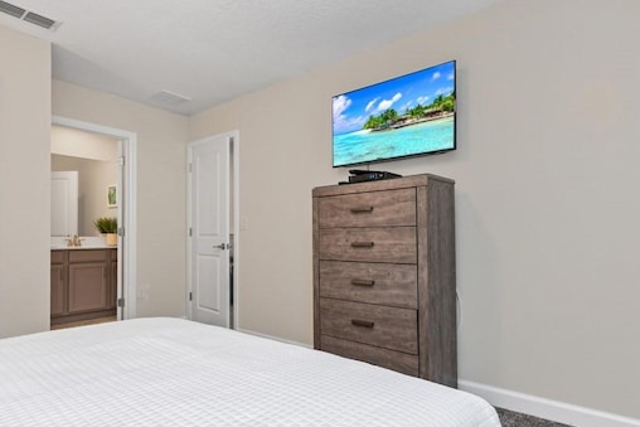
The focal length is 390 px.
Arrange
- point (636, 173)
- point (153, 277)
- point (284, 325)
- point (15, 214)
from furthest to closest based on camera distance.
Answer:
point (153, 277) → point (284, 325) → point (15, 214) → point (636, 173)

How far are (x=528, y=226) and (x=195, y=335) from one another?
1.87 metres

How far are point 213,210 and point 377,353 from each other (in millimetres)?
2588

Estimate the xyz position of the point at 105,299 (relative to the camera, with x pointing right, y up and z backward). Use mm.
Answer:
(-2645, -1066, -4873)

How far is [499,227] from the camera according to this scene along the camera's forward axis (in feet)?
7.59

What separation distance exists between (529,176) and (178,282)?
3.66 meters

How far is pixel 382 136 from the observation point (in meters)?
2.75

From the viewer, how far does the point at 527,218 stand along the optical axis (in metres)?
2.22

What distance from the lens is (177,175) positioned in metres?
4.47

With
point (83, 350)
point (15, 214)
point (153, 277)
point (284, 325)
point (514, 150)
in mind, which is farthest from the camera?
point (153, 277)

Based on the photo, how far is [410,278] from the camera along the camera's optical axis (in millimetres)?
2118

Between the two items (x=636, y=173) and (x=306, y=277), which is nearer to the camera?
(x=636, y=173)

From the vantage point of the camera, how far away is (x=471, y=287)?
2.41 metres

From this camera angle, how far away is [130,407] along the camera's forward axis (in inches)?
32.0

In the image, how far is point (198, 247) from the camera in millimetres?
4344

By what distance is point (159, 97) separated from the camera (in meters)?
4.01

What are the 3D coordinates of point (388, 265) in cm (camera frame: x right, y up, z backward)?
(40, -30, -221)

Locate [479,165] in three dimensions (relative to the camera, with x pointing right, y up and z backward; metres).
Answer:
(0.99, 0.29, -2.41)

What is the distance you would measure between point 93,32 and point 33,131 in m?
0.82

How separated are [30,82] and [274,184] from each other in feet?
6.25

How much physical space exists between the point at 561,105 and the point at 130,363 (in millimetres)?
2357

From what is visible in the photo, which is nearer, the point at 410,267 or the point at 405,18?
the point at 410,267

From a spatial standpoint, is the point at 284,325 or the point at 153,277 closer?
the point at 284,325
